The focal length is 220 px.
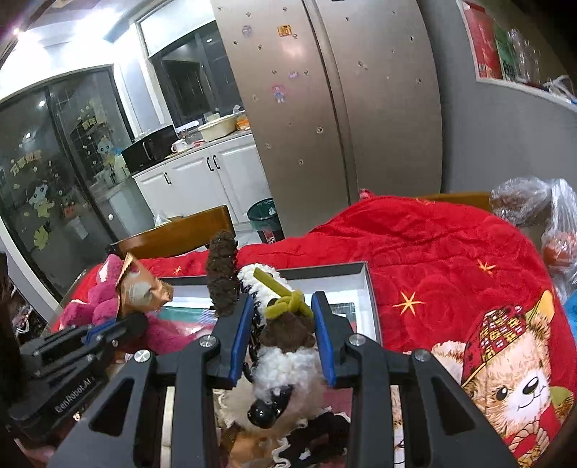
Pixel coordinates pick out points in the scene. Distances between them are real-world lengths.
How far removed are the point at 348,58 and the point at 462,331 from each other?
0.965 metres

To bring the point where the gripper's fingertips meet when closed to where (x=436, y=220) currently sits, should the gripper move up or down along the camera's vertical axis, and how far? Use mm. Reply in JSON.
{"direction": "up", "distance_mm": 64}

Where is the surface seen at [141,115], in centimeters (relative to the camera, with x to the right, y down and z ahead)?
(-141.3, -125.9, 161.8)

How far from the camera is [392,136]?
2.664 ft

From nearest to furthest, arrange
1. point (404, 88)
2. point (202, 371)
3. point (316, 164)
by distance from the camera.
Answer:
point (202, 371), point (404, 88), point (316, 164)

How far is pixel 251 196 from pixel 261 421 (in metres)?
1.628

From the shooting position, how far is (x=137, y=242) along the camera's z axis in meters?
0.527

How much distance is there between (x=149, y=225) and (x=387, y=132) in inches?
87.05

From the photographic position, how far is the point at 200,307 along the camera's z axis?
25.2cm

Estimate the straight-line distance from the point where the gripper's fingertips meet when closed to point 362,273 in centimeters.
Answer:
10.7

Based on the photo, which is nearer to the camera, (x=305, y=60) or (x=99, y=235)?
(x=305, y=60)

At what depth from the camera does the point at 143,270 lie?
0.487 ft

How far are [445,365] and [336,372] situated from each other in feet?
0.477

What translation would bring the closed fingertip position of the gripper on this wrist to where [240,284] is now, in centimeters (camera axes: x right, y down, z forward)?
(-3.3, -0.4, 3.4)

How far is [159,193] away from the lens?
1.717 m

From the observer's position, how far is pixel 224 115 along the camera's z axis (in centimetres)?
162.5

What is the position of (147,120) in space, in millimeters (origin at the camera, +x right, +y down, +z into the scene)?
(-1336, -1197, 1650)

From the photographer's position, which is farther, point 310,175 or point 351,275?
point 310,175

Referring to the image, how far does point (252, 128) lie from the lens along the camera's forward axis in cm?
92.3

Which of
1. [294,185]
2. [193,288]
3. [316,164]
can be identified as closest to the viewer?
[193,288]

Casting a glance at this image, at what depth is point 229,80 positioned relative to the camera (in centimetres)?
145.5

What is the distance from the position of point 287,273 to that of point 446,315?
169 millimetres

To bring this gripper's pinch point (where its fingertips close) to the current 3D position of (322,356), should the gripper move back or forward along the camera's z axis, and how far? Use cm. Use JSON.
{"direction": "back", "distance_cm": 4.7}

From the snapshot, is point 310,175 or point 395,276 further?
point 310,175

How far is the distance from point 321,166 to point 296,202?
0.240 m

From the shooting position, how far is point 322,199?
1.096m

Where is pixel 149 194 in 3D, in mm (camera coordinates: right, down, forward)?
(-1221, -429, 1737)
